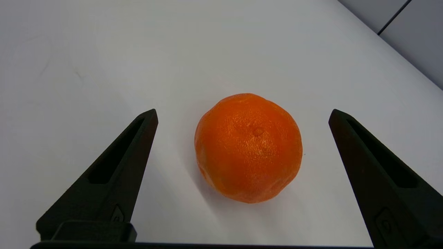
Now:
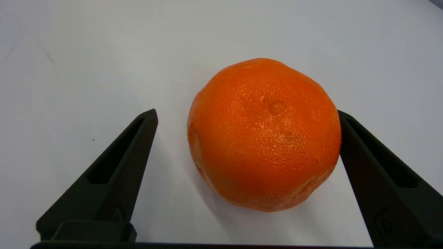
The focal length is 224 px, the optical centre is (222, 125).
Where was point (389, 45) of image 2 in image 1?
[353, 77]
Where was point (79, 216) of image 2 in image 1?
on the gripper
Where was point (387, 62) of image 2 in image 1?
[350, 92]
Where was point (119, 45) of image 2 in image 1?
[131, 66]
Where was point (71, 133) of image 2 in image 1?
[91, 140]
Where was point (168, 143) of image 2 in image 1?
[169, 151]
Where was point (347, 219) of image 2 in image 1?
[306, 216]
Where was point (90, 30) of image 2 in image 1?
[106, 53]
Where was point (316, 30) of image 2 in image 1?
[295, 61]
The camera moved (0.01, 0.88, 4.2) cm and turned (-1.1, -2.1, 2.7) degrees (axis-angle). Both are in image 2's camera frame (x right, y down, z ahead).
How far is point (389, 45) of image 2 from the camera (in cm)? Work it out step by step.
Match in image 1: (353, 77)
Lens distortion: small
Corrected for the turn = (353, 77) rotated by (1.1, 2.1, -2.7) degrees = (362, 65)
Disparity in x = 362 - 389 = -27 px
Pixels from centre = 362 - 222 = 140 px
Depth = (focal length · move right - pixels from centre · move ahead) / disparity = (224 · 0.01 - 140 · 4.2) / (-27) = (2.24 - 588) / (-27) = -585.76 / (-27) = 21.7 cm
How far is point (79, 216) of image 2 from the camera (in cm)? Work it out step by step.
Match in image 1: it moves with the camera, so can't triangulate
Estimated depth ≈ 6.6 cm
